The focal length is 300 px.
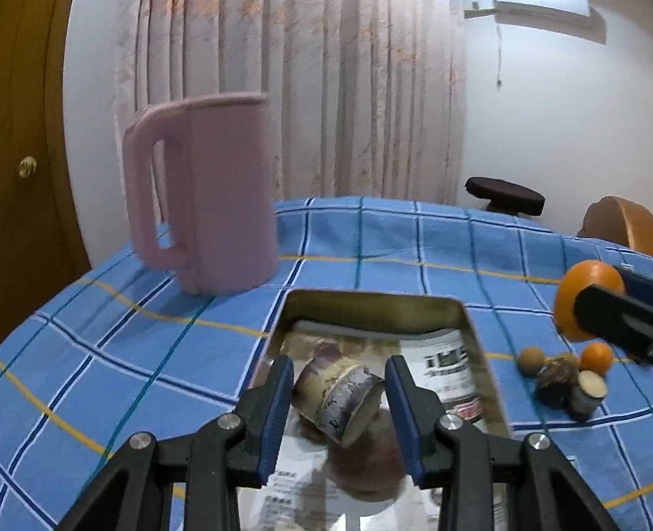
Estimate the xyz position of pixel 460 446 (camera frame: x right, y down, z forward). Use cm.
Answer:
(3.4, 4.5, 6.1)

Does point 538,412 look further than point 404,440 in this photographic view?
Yes

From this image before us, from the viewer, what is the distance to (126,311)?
270 mm

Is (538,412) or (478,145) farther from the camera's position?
(478,145)

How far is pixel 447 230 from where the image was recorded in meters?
0.391

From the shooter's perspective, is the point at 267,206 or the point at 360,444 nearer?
the point at 360,444

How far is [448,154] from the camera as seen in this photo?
2.110 m

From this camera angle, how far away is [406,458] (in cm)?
7.3

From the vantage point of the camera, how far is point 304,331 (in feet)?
0.854

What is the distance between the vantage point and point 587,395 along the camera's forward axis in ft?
0.492

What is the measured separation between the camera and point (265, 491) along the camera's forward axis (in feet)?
0.444

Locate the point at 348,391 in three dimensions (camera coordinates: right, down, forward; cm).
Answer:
(0.8, 4.7, 10.7)

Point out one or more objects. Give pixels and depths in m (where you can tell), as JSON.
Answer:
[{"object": "dark fruit", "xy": [556, 378], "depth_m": 0.170}, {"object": "brown round fruit", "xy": [531, 361], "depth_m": 0.205}, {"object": "dark stool", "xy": [504, 195], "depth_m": 1.773}, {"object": "metal tray", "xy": [373, 304], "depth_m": 0.252}, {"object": "tall pink jug", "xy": [208, 198], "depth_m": 0.281}, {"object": "wooden chair", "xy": [630, 227]}]

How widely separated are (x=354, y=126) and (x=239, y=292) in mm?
1191

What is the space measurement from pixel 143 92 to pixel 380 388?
2.893ft

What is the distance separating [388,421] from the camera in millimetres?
130

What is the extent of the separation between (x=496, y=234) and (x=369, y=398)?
0.360 m

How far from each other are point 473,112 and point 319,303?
260.1cm
